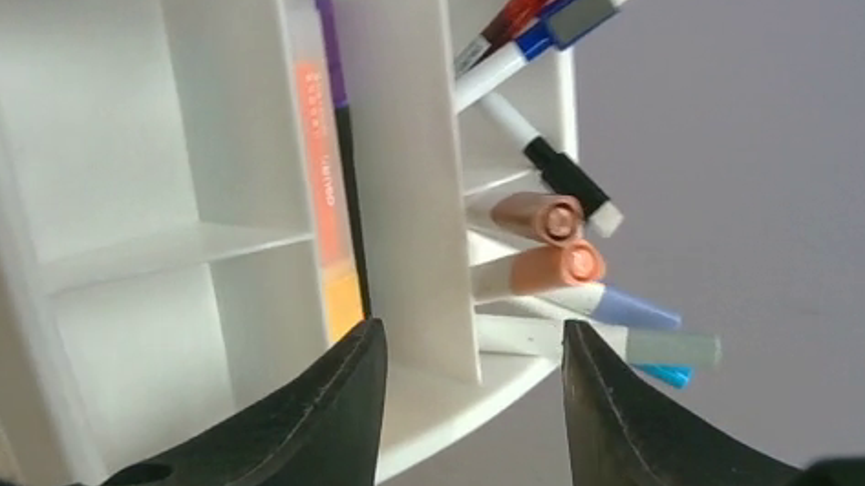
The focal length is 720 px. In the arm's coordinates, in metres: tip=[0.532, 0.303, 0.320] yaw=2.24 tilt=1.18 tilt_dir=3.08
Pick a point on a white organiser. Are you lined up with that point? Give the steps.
White organiser: pixel (114, 348)
Going straight down, the gripper lands at: (240, 304)
Offset right in the picture: about -0.022 m
Offset up in the picture: about -0.009 m
Picture right, in the arm's axes = (cos(yaw), sin(yaw)) = (cos(2.24), sin(2.24)) = (-0.620, 0.784)
Picture up, in the arm's axes = (-sin(yaw), cos(yaw)) = (-0.784, -0.620)
Move = offset right * picture right + offset up * picture up = -0.022 * (-0.620, 0.784) + (-0.009) * (-0.784, -0.620) = (0.021, -0.012) m
Target = tip + move = (0.532, 0.303) + (0.021, -0.012) = (0.553, 0.291) m
Length of the move = sqrt(0.021^2 + (-0.012)^2) = 0.024 m
Lined up (within 0.02 m)? 0.024 >= 0.02, so no
